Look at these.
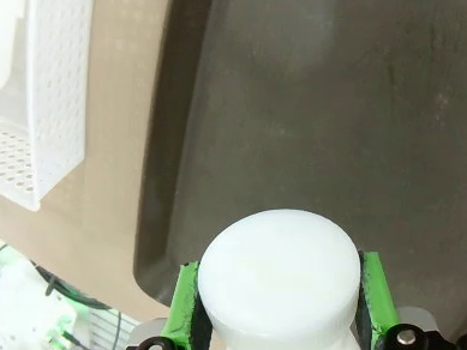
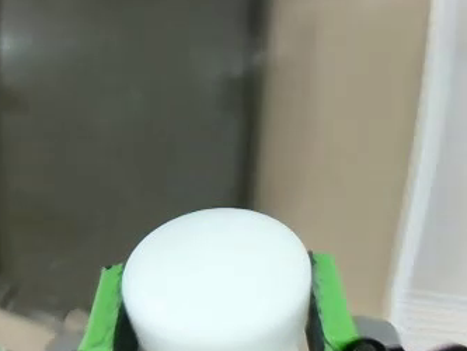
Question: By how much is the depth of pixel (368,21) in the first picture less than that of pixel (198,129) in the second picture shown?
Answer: 19.0 cm.

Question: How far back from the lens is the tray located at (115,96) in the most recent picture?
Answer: 42.8 cm.

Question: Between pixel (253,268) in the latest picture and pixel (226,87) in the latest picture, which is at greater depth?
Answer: Pixel (226,87) in the latest picture.

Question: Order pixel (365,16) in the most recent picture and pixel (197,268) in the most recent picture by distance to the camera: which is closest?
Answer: Pixel (197,268) in the most recent picture.

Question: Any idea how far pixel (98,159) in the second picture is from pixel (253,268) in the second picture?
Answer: 34.2 cm.

